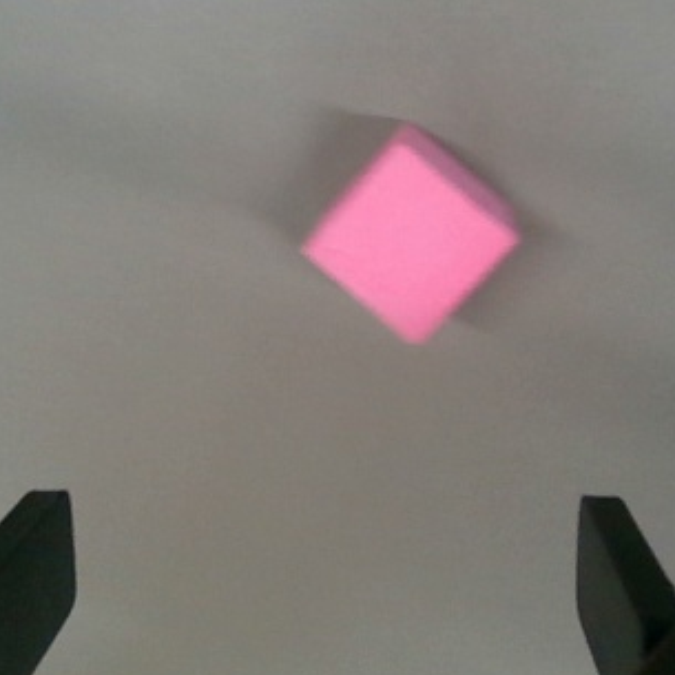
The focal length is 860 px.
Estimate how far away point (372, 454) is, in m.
0.426
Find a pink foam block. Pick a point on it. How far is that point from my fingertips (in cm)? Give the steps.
Where the fingertips would meet: pixel (325, 544), depth ≈ 16.4 cm
Pink foam block: pixel (419, 231), depth ≈ 33.5 cm
Forward = object depth - fingertip depth = 33.5 - 16.4 = 17.1 cm
Right of the fingertips ≈ 2.6 cm
Down from the fingertips ≈ -5.8 cm
Total distance = √(forward² + right² + down²) = √(17.1² + 2.6² + (-5.8)²) = 18.2 cm
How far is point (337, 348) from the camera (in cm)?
41.4
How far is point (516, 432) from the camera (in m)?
0.416
